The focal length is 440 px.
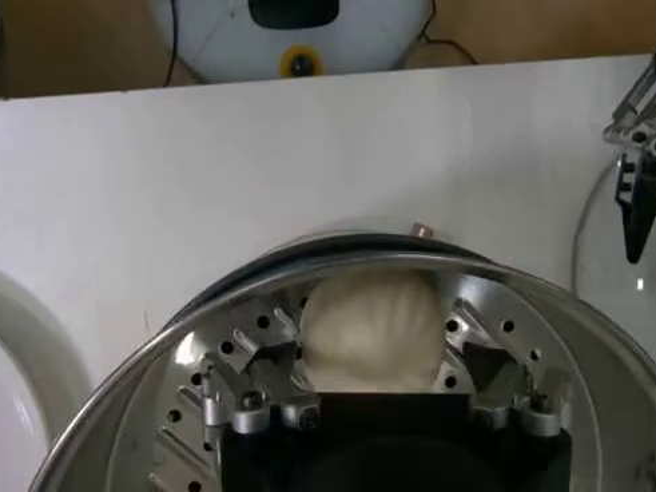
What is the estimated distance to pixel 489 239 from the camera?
389mm

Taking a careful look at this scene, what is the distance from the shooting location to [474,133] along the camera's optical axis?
1.249 ft

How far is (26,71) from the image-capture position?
1009 mm

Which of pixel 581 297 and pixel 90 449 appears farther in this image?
pixel 581 297

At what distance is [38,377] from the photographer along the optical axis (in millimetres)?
373

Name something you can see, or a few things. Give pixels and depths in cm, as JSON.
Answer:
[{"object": "perforated tray", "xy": [543, 350], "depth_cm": 25.4}, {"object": "cream-white baozi", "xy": [369, 330], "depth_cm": 20.3}]

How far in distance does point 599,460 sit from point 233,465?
0.773 ft

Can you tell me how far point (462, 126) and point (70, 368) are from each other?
1.281 ft

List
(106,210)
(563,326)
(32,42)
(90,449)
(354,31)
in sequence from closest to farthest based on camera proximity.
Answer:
(90,449) → (563,326) → (106,210) → (354,31) → (32,42)

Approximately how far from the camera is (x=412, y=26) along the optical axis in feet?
2.773

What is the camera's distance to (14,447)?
0.359 metres

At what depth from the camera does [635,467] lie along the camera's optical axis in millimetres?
226

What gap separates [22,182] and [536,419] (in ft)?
1.298

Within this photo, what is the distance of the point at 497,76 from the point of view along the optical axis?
1.246 feet

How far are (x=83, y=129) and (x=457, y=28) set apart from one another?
3.029ft

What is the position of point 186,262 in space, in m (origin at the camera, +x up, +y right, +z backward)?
(-0.014, -0.117, -0.372)

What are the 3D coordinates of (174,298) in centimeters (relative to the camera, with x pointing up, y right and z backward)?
(-4.4, -12.7, -37.4)

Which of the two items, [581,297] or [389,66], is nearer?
[581,297]
